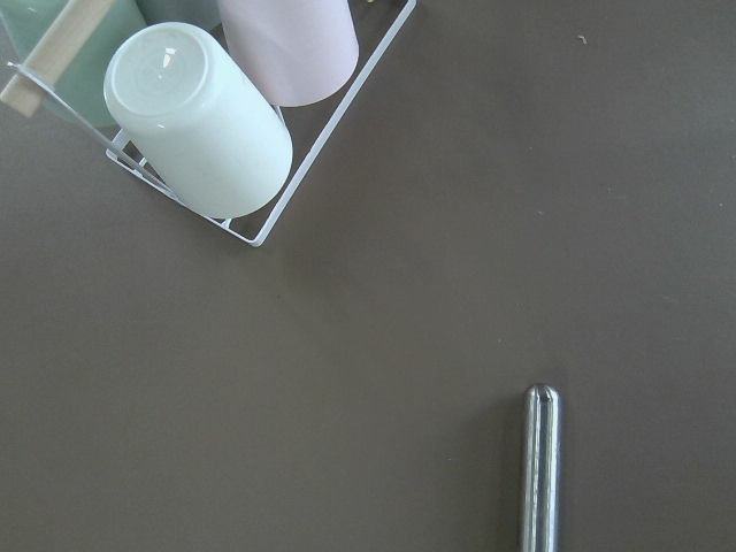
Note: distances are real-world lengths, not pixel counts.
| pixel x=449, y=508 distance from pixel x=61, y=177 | 0.366m. |
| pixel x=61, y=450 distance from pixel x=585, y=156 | 0.422m. |
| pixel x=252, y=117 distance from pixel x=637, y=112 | 0.287m. |
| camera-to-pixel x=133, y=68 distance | 0.234m. |
